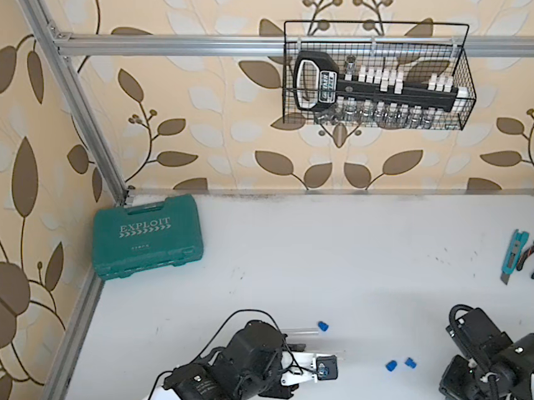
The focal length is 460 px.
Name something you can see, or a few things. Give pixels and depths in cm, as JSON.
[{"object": "green plastic tool case", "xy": [134, 237], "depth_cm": 107.4}, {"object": "black socket holder set", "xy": [318, 84], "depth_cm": 86.3}]
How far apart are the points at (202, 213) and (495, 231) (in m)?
0.750
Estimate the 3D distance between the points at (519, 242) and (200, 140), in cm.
82.2
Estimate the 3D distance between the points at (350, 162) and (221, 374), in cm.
72.5
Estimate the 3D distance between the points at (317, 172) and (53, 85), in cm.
63.5
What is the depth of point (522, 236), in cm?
112.2
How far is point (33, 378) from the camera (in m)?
0.913
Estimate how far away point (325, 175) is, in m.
1.224
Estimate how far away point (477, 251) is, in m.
1.110
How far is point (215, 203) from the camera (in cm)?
121.8
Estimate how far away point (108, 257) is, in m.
1.037
